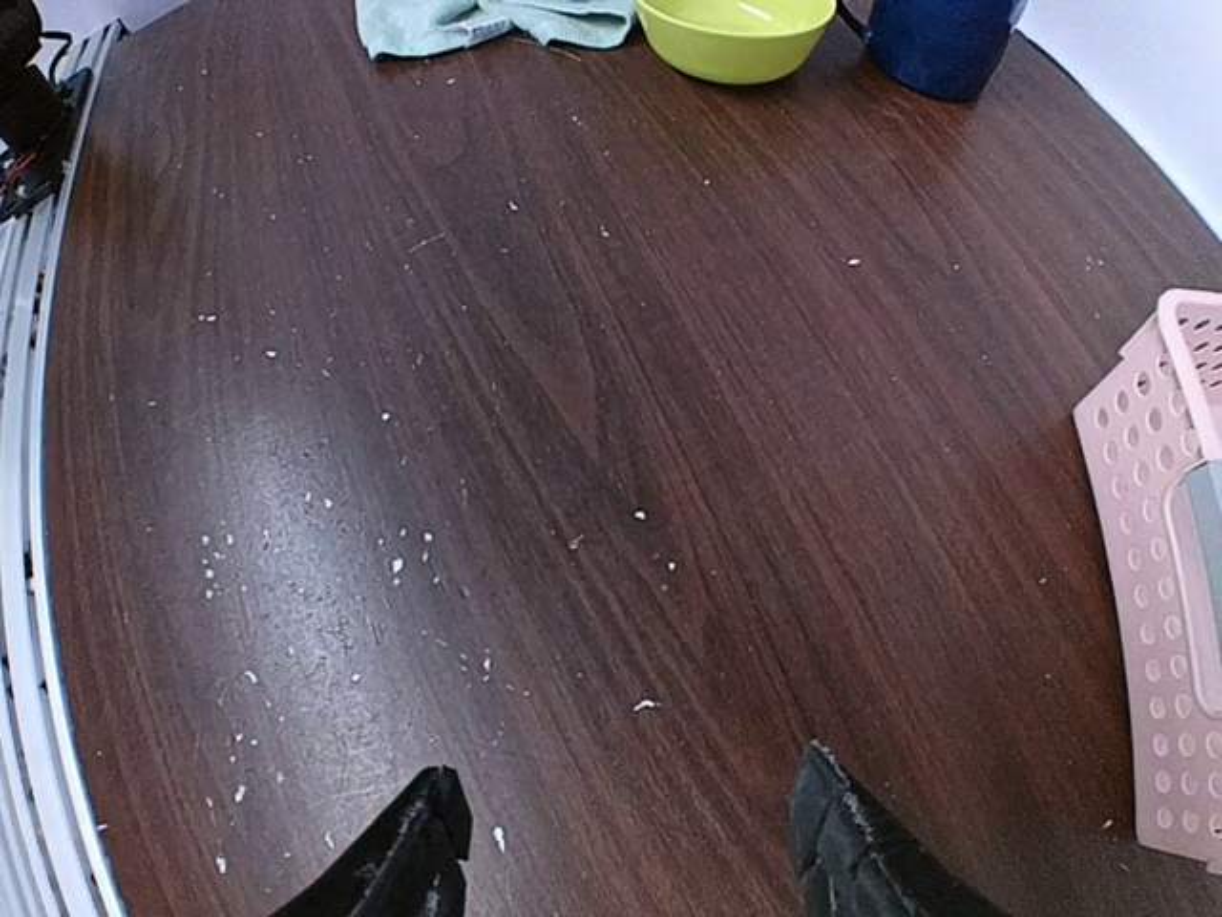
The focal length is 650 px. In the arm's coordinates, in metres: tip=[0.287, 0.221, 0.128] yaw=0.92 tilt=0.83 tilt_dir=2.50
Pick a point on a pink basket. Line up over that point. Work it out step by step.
Pink basket: at (1148, 425)
Where the gripper would land: (633, 762)
Offset right in the picture ≈ 0.191 m
Offset up in the picture ≈ 0.095 m
Picture right, in the arm's axes = (cos(yaw), sin(yaw)) = (cos(0.92), sin(0.92)) = (0.606, 0.796)
Picture up, in the arm's axes = (-sin(yaw), cos(yaw)) = (-0.796, 0.606)
Move = offset right · picture right + offset up · picture up = 0.191 · (0.606, 0.796) + 0.095 · (-0.796, 0.606) = (0.040, 0.210) m
Goal = tip + move = (0.287, 0.221) + (0.040, 0.210) = (0.327, 0.431) m
Distance to move = √(0.040² + 0.210²) = 0.214 m
Lined up already (within 0.02 m)? 0.214 ≥ 0.02, so no
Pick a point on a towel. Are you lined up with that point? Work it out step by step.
Towel: at (396, 27)
Where the gripper would land: (633, 762)
Offset right in the picture ≈ -0.146 m
Offset up in the picture ≈ 0.408 m
Picture right, in the arm's axes = (cos(yaw), sin(yaw)) = (cos(0.92), sin(0.92)) = (0.606, 0.796)
Picture up, in the arm's axes = (-sin(yaw), cos(yaw)) = (-0.796, 0.606)
Move = offset right · picture right + offset up · picture up = -0.146 · (0.606, 0.796) + 0.408 · (-0.796, 0.606) = (-0.413, 0.131) m
Goal = tip + move = (0.287, 0.221) + (-0.413, 0.131) = (-0.126, 0.352) m
Distance to move = √((-0.413)² + 0.131²) = 0.433 m
Lined up (within 0.02 m)? 0.433 ≥ 0.02, so no
